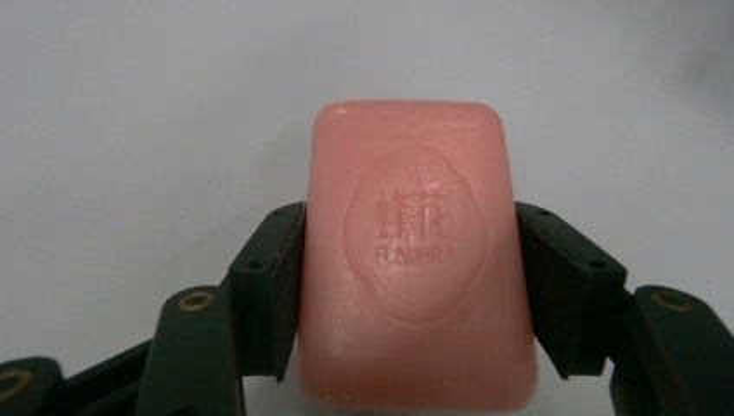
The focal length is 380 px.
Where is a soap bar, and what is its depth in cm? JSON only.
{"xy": [416, 330], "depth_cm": 7.4}
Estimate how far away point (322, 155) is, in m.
0.087
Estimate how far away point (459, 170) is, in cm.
8.4
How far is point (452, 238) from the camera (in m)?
0.079
